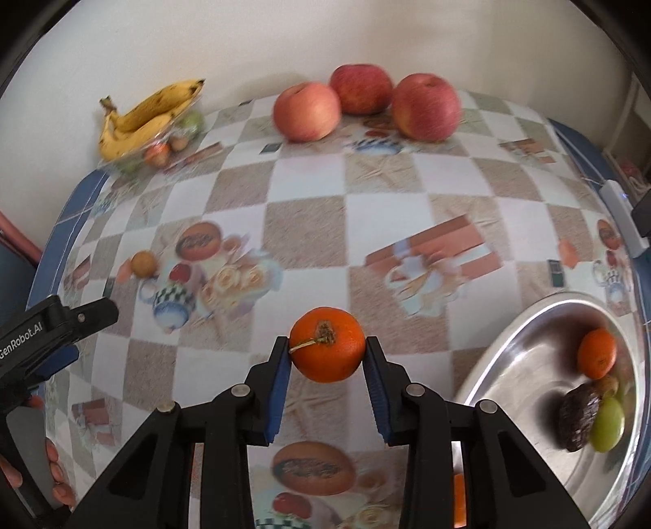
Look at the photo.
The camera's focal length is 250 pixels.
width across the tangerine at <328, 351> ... 3.4 cm
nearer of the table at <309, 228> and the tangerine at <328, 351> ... the tangerine
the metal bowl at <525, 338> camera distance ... 12.1 cm
